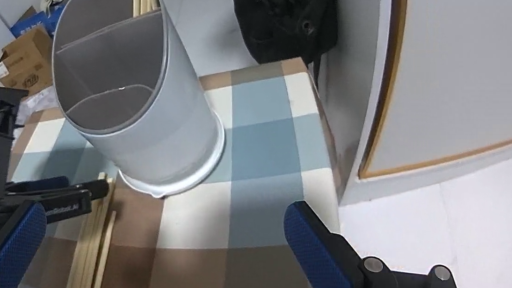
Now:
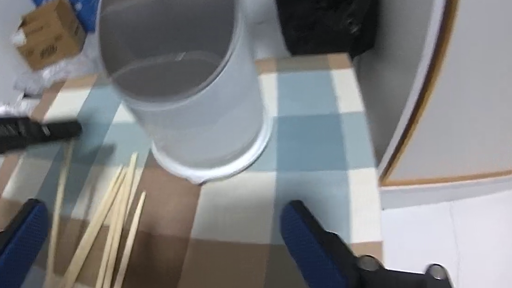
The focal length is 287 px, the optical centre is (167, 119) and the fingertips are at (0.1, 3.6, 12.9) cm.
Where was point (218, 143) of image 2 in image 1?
[170, 160]
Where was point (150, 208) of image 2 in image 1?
[120, 224]
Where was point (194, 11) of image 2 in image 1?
[134, 43]
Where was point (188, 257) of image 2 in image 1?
[155, 266]
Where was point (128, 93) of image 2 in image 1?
[82, 125]
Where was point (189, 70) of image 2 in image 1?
[133, 98]
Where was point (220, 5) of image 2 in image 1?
[155, 36]
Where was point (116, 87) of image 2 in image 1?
[70, 121]
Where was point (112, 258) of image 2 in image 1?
[90, 271]
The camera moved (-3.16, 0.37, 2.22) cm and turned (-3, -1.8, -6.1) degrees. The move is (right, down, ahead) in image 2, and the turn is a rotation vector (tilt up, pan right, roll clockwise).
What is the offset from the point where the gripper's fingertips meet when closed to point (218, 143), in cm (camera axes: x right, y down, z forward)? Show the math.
Match in image 1: (170, 160)
Lens distortion: small
Corrected for the turn = (170, 160) rotated by (3, 1.8, 6.1) degrees = (175, 145)
Parallax in x = 175 - 218 = -43 px
Pixels from centre = 175 - 167 = 8 px
Depth = (focal length * move right - pixels from centre * move ahead) / parallax = (287 * (-3.16) - 8 * 2.22) / (-43) = (-906.92 - 17.76) / (-43) = -924.68 / (-43) = 21.5 cm
Right of the camera = (x - centre x) * depth / focal length = (218 - 167) * 21.5 / 287 = 3.8 cm
Down from the camera = (y - centre y) * depth / focal length = (143 - 119) * 21.5 / 287 = 1.8 cm
Offset = (right, down, depth) - fingertips = (3.8, 1.8, 21.5) - (0.1, 3.6, 12.9) = (3.7, -1.8, 8.6) cm
Is that point where the fingertips would close? no
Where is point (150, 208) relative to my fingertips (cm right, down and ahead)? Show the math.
Match in image 1: (120, 224)
Lens distortion: too large to triangulate
Depth by eye: about 24.6 cm
Right of the camera: about -1.5 cm
Down from the camera: about 7.9 cm
Offset = (right, down, depth) - fingertips = (-1.5, 7.9, 24.6) - (0.1, 3.6, 12.9) = (-1.6, 4.3, 11.7) cm
Is that point where the fingertips would close? no
